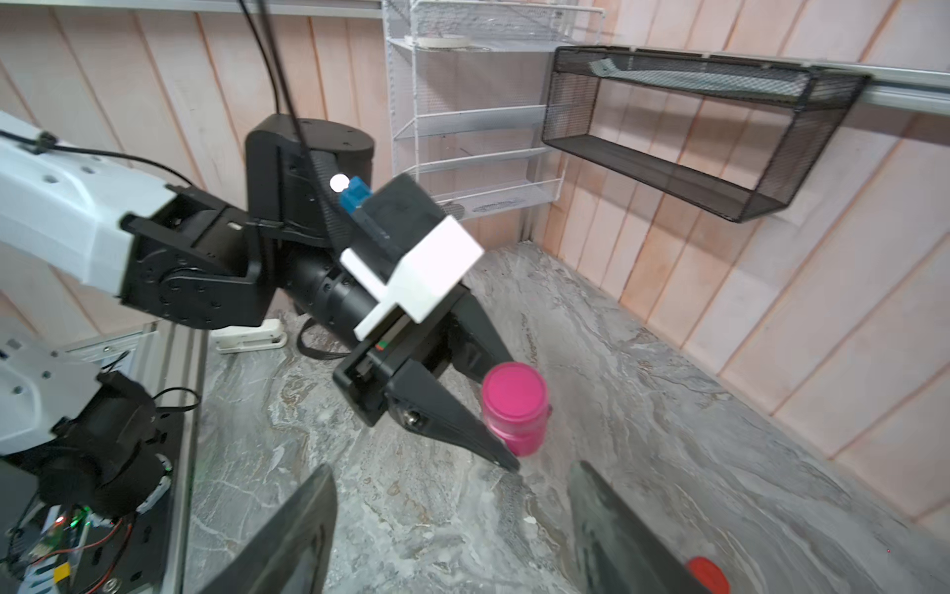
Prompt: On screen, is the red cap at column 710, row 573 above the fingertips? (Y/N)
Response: N

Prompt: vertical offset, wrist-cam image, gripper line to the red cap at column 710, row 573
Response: 26.3 cm down

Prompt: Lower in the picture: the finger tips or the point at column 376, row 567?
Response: the point at column 376, row 567

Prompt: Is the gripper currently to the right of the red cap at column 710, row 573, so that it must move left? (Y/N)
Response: N

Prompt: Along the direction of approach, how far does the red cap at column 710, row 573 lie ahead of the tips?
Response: 10.4 cm

